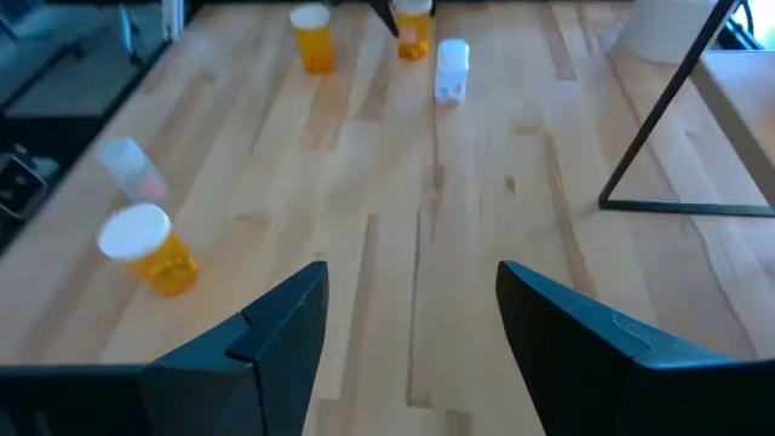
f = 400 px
Operator: Suppose both were swapped for identical balls at the same spots. Which ball would appear larger, the white cap at column 136, row 229 or the white bottle at column 453, row 50?
Robot: the white cap
Operator: In a horizontally flipped copy of this image, which side of the white cap at column 136, row 229 would the white bottle at column 453, row 50 be on, right or left?
Robot: left
Operator: In a left-right flipped copy of this image, is the white cap at column 136, row 229 to the left or right of the gripper?
Robot: right
Operator: Were the photo printed and hung upside down on a wall, which of the white cap at column 136, row 229 or the white bottle at column 453, row 50 would be seen nearer the ceiling?
Robot: the white cap
Operator: Sweeping your gaze down the frame from its upper edge, which would you notice first, the white bottle at column 453, row 50 or the white cap at column 136, row 229?
Robot: the white bottle
Operator: Which fits the blank to make this false, closer to or farther from: 'the white bottle at column 453, row 50 is ___ the camera than the white cap at column 136, row 229'?
Robot: closer to
